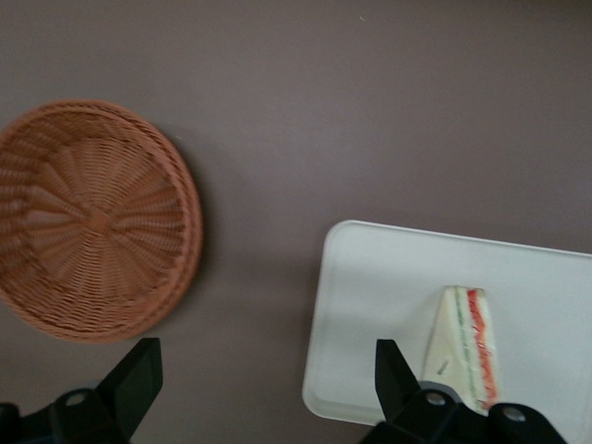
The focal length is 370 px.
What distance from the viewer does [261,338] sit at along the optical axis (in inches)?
19.04

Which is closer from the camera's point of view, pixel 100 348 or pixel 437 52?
pixel 437 52

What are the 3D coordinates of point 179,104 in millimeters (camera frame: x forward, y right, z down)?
(468, -150, -150)

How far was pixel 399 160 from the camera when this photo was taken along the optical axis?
45.3 centimetres

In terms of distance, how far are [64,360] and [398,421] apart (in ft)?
1.847

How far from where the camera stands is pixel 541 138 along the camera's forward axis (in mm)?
439

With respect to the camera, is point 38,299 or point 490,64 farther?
point 38,299

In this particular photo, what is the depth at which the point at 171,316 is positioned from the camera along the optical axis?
48.9 centimetres

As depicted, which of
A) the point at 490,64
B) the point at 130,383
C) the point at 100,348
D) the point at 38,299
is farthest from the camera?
the point at 100,348

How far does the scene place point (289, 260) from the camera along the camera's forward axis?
47.3cm

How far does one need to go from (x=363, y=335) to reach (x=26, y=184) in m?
0.481

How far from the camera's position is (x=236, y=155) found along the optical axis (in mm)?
467

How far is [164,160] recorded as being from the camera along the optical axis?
41.8 centimetres

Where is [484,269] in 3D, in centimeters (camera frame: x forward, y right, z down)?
(45.4, 23.7, 6.0)

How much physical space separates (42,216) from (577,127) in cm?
68.4

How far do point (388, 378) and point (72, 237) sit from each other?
0.484 metres

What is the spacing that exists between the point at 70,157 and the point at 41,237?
4.53 inches

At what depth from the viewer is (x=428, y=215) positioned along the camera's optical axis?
0.455 m

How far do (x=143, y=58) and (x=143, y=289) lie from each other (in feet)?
0.978

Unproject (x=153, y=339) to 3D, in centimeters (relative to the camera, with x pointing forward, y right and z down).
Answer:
(14.2, -5.6, 4.6)

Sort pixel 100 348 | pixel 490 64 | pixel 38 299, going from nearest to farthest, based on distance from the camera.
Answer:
pixel 490 64 → pixel 38 299 → pixel 100 348

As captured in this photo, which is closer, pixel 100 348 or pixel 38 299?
pixel 38 299

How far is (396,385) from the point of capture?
0.374 feet
